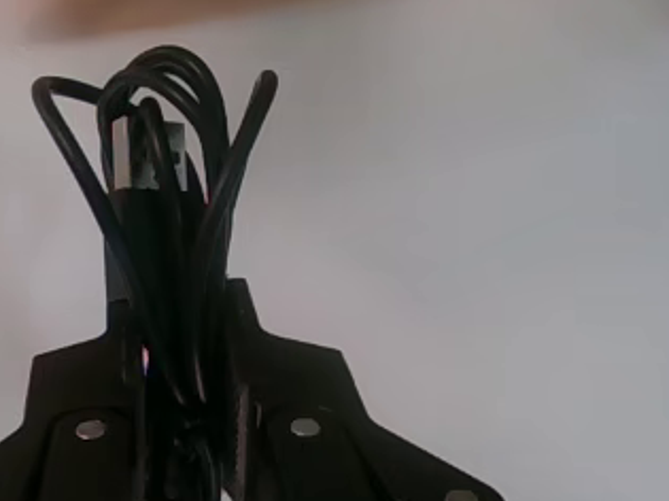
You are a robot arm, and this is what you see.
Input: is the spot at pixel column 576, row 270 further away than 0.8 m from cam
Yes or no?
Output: No.
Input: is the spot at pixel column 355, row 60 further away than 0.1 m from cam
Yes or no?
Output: Yes.
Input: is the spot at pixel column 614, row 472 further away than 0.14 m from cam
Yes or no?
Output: Yes.
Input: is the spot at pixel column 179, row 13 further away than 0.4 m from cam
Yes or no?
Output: No.
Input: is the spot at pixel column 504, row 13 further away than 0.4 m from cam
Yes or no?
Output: No.
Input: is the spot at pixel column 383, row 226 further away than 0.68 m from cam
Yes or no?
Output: No.
